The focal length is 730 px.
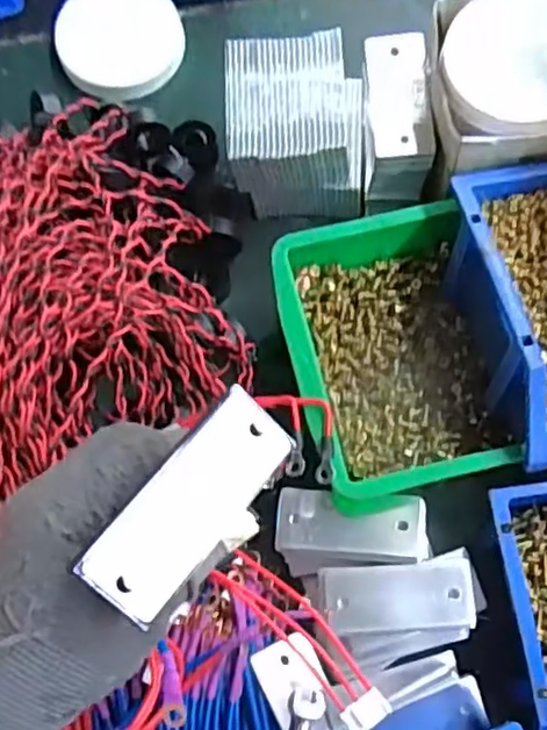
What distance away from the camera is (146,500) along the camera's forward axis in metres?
0.237

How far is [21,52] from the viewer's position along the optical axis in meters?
0.662

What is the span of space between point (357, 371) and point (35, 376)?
0.206 m

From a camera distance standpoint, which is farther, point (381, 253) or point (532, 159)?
point (381, 253)

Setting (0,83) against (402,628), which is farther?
(0,83)

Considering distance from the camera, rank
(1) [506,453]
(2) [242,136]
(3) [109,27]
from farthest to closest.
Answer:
(3) [109,27] → (2) [242,136] → (1) [506,453]

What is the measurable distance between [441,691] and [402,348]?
0.763 feet

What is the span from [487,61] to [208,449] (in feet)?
1.186

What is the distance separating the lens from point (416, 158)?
50.4 centimetres

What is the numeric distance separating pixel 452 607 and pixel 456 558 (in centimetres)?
3.1

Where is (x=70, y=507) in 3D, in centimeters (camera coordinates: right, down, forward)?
(-6.9, 5.0, 25.4)

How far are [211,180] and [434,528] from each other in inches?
12.52

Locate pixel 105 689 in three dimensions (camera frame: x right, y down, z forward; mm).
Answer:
(-60, 117, 255)

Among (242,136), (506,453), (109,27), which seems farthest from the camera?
(109,27)

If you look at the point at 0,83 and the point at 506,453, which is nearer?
the point at 506,453

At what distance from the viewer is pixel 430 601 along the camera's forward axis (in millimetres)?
437

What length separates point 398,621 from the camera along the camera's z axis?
43.8 cm

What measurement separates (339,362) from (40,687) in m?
0.314

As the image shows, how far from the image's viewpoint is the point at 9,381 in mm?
427

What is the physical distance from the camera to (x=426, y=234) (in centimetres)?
52.0

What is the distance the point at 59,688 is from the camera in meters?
0.244

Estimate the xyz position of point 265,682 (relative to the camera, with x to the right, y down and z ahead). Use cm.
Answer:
(-0.5, 20.1, 44.3)

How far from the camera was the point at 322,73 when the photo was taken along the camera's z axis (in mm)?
528
